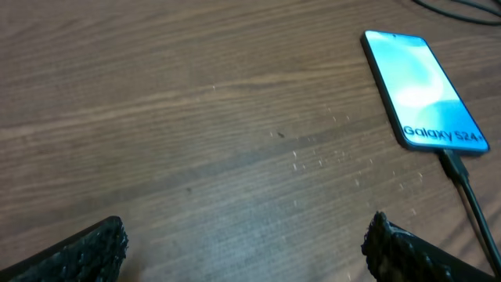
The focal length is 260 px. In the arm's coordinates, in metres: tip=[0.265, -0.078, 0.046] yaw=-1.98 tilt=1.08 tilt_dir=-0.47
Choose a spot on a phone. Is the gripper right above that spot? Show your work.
Phone: pixel (423, 90)
Where the gripper would land: (236, 261)
Error right in the image: about 0.170 m
Error up in the image: about 0.152 m
Image right, in the arm's axes = (cos(yaw), sin(yaw)) = (cos(-1.98), sin(-1.98)) = (-0.398, -0.917)
Image up, in the arm's axes = (-sin(yaw), cos(yaw)) = (0.917, -0.398)
Move = error right * image right + error up * image up = 0.170 * (-0.398, -0.917) + 0.152 * (0.917, -0.398) = (0.072, -0.216) m
Target = tip + move = (0.265, -0.078) + (0.072, -0.216) = (0.337, -0.294) m
Distance to move = sqrt(0.072^2 + (-0.216)^2) = 0.228 m
Lined up (within 0.02 m)? 0.228 >= 0.02, so no
